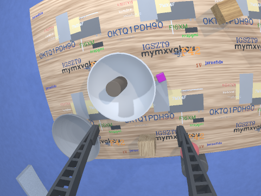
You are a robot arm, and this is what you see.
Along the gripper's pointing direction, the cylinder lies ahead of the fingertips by 9.4 in.
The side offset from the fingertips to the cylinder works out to 2.6 in left.
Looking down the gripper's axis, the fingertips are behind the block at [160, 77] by 11.1 in.
